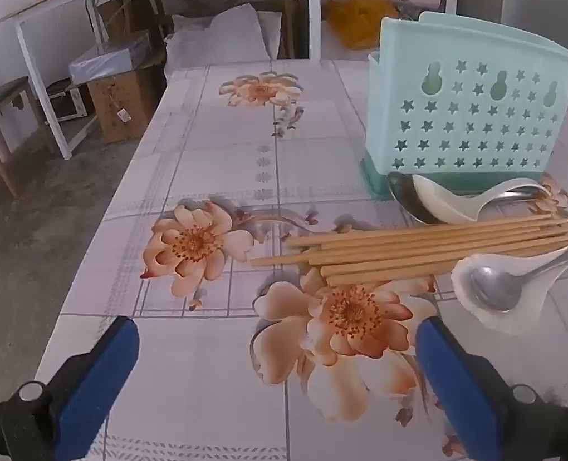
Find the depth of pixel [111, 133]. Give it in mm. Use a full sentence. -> Pixel [111, 133] lies at roughly 1312 mm from the camera.
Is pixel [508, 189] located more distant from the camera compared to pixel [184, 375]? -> yes
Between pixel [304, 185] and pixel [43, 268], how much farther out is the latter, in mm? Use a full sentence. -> Taking pixel [304, 185] as the reference, pixel [43, 268] is farther away by 573 mm.
